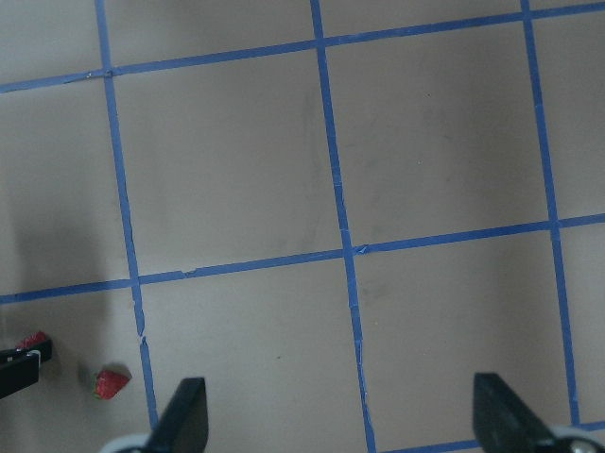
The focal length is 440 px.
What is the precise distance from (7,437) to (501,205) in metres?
0.62

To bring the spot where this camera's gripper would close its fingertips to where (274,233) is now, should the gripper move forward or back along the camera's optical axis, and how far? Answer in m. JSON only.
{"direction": "forward", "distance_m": 0.335}

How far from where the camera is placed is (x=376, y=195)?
495 millimetres

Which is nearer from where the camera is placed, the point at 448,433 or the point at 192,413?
the point at 192,413

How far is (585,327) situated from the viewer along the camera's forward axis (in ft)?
1.64

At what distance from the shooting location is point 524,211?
1.624 feet

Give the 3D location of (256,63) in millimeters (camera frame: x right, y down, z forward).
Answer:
(-53, -184, 490)

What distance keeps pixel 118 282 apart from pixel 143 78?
0.759ft

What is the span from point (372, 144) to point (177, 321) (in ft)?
0.98

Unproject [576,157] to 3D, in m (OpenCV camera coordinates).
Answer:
(0.307, -0.080, 0.493)

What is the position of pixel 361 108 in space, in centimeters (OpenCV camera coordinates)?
(6.5, -13.5, 49.2)

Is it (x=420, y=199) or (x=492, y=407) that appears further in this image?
(x=420, y=199)

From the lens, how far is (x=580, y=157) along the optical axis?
1.618ft

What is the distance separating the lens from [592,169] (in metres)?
0.49

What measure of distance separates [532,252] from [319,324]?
0.26 m

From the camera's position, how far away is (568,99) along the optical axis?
1.612 ft

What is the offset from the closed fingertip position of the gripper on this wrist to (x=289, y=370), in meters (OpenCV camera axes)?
(-0.028, 0.105, 0.339)

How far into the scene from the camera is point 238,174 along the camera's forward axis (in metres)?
0.49

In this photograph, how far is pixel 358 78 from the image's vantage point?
491mm

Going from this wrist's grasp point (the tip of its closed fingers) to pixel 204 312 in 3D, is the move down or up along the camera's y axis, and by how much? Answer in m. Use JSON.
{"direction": "down", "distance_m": 0.039}

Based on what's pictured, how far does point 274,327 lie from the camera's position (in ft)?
1.64

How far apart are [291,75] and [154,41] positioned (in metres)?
0.16

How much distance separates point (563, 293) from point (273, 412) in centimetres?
35.8

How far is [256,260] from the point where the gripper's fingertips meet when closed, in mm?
343

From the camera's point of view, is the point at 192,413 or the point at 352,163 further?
the point at 352,163
